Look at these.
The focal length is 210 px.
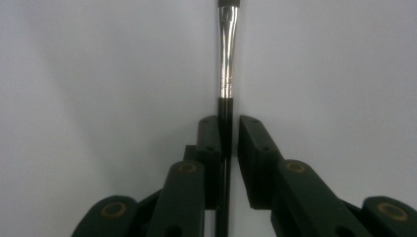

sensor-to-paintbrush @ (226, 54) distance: 105 mm.
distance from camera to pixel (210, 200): 71 mm.
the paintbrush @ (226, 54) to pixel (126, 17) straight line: 54 mm.
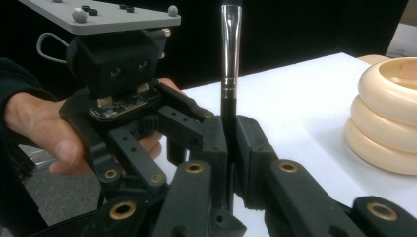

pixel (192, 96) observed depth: 429 mm.
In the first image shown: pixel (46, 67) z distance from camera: 111 mm.
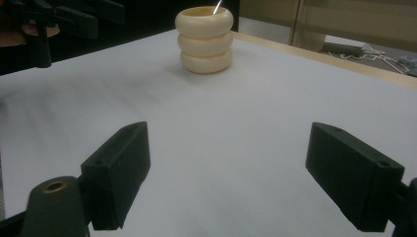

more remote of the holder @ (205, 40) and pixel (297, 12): Pixel (297, 12).
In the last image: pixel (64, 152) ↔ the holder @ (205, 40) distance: 264 mm.
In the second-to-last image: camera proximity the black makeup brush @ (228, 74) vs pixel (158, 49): The black makeup brush @ (228, 74).
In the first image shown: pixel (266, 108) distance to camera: 112 mm.
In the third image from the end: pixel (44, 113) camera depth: 115 mm.
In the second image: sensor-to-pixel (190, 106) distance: 161 mm.
